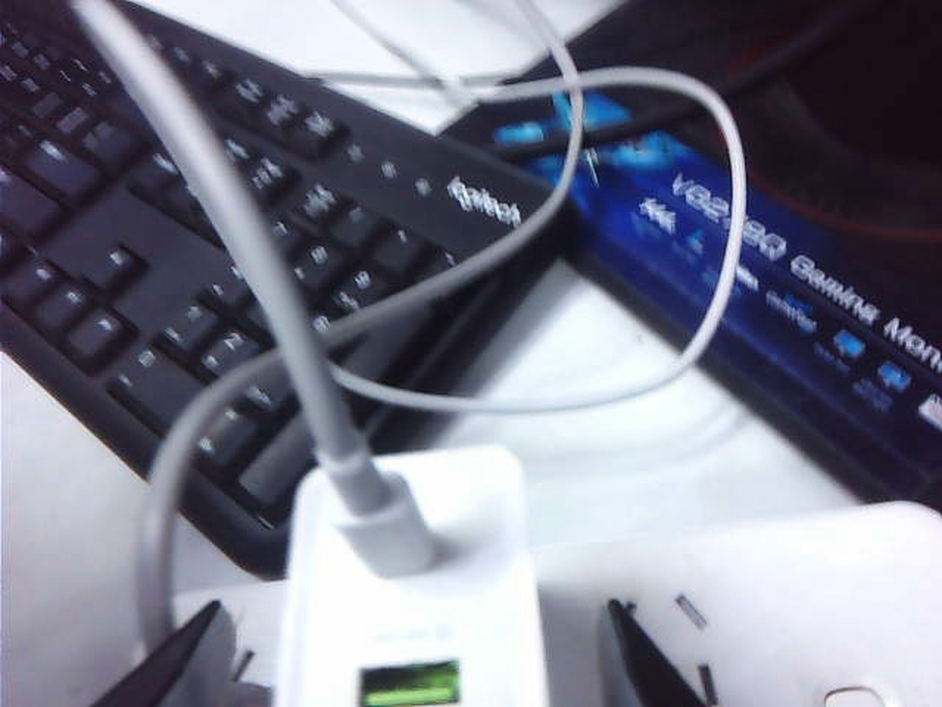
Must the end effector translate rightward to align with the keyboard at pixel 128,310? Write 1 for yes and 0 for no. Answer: 0
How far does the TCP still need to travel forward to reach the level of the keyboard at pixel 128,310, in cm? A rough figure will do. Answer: 12
